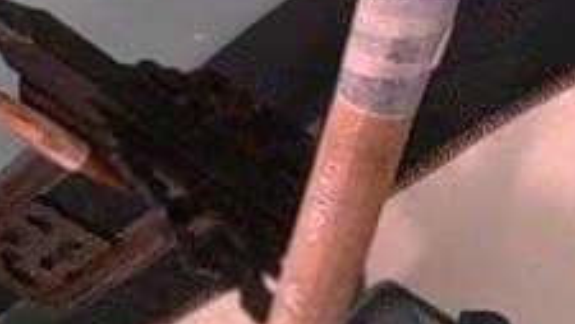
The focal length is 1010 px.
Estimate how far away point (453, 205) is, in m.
0.30
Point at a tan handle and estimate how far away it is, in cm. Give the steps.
Pixel: (328, 228)
Edges: (309, 179), (388, 201)
Apparent span = sqrt((388 - 309)**2 + (201 - 179)**2) = 82 px
Real span ~ 1.3 cm
Depth = focal length * real span / apparent span = 1010 * 1.3 / 82 = 16.0 cm
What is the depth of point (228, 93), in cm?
32.8
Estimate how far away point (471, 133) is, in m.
0.32
